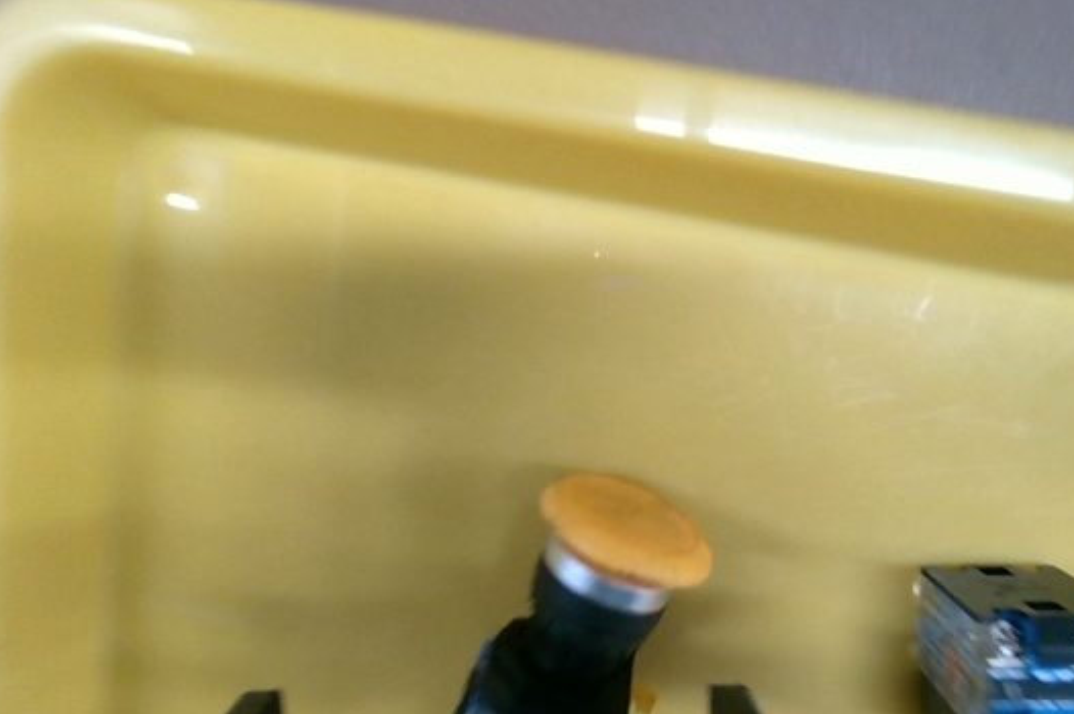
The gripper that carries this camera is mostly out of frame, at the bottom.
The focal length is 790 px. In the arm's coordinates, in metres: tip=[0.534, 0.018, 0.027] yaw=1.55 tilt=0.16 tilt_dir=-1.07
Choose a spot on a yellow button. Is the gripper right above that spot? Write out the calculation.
Yellow button: at (576, 678)
Spot straight below the gripper: (502, 700)
Error right in the picture ≈ 0.016 m
Error up in the picture ≈ 0.005 m
Picture right, in the arm's axes = (cos(yaw), sin(yaw)) = (cos(1.55), sin(1.55)) = (0.021, 1.000)
Picture up, in the arm's axes = (-sin(yaw), cos(yaw)) = (-1.000, 0.021)
Move = error right × picture right + error up × picture up = 0.016 × (0.021, 1.000) + 0.005 × (-1.000, 0.021) = (-0.005, 0.016) m
New position = tip + move = (0.534, 0.018) + (-0.005, 0.016) = (0.529, 0.034) m
Length of the move = √((-0.005)² + 0.016²) = 0.017 m
Lined up (within 0.02 m)? 0.017 < 0.02, so yes
